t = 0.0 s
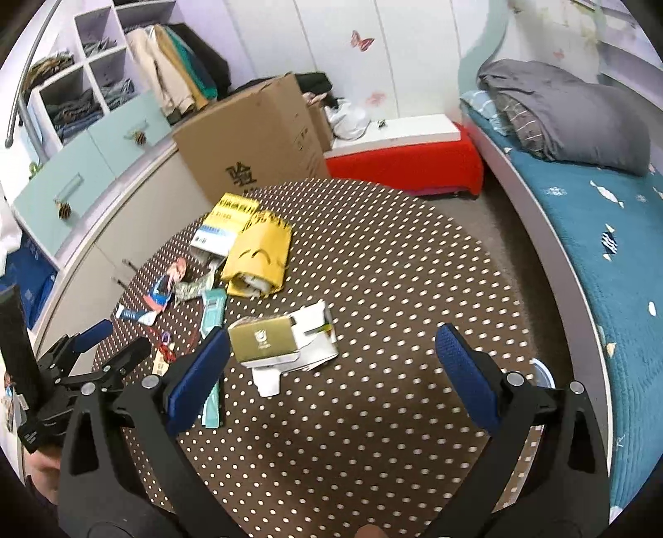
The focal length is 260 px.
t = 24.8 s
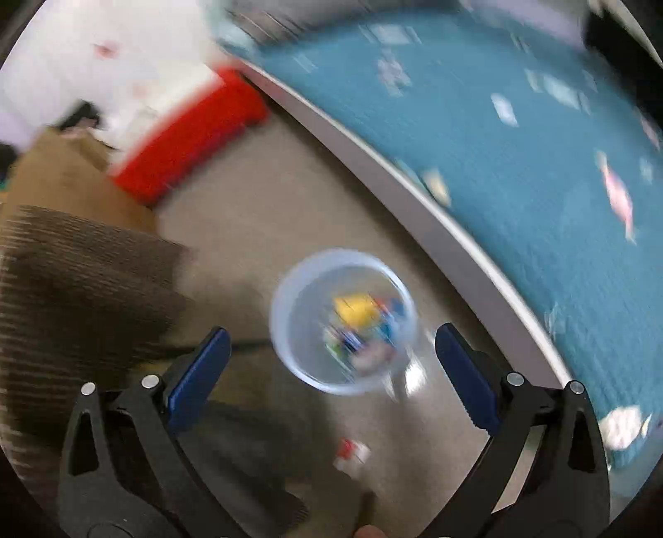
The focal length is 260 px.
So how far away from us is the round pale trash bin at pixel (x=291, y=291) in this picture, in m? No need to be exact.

0.47 meters.

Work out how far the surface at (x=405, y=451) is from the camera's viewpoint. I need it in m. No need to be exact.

0.50 meters.

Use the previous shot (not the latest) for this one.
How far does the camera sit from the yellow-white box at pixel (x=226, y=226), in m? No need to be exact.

0.29 meters.

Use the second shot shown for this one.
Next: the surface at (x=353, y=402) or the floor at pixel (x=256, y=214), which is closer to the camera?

The surface at (x=353, y=402).

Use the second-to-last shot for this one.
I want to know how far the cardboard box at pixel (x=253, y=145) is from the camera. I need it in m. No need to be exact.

0.79 meters.

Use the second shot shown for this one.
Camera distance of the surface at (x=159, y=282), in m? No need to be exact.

0.33 meters.

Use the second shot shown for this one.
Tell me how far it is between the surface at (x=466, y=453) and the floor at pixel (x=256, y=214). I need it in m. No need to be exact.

1.06 meters.

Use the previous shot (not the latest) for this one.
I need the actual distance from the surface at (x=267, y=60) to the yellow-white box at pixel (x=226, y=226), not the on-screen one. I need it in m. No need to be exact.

1.34 meters.

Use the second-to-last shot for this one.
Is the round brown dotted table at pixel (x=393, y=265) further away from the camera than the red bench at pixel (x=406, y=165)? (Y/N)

N.

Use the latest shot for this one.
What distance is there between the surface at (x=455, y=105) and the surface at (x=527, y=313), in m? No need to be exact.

0.36 meters.

